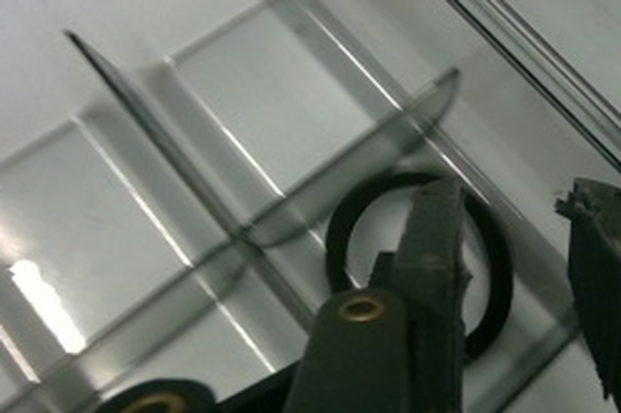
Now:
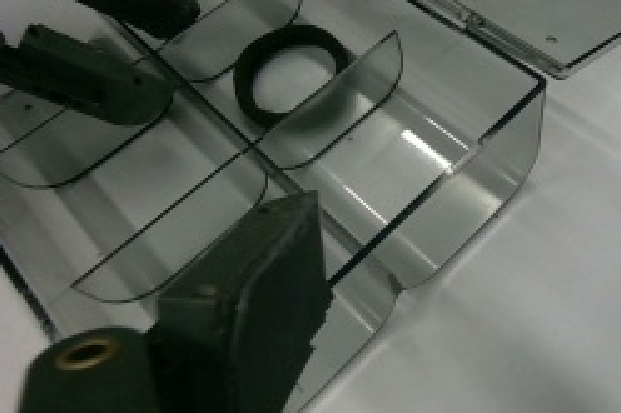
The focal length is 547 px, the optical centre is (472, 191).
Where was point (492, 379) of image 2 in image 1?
out of view
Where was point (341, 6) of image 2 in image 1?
[498, 118]
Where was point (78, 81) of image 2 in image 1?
moved
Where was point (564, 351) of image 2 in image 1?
out of view
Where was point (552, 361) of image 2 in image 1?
out of view
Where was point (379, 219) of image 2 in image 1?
out of view
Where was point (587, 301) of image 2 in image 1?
out of view
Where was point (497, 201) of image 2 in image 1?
out of view
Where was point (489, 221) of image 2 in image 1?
out of view
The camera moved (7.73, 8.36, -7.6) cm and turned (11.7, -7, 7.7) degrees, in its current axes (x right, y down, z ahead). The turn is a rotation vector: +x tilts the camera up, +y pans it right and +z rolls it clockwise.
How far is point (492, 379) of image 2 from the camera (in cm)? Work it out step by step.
In image 1: out of view, so can't triangulate
Depth by eye ≈ 14.8 cm
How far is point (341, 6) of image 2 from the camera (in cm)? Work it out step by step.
In image 1: (498, 118)
Lens distortion: small
Corrected for the turn = (498, 118) rotated by (-11.7, 7, -7.7) degrees = (563, 222)
Disparity in x = 563 - 341 = 222 px
Pixels from centre = 563 - 472 = 91 px
Depth = (focal length × move right - pixels from centre × move ahead) / disparity = (547 × 7.73 - 91 × (-7.6)) / 222 = (4228.31 - (-691.6)) / 222 = 4919.91 / 222 = 22.2 cm
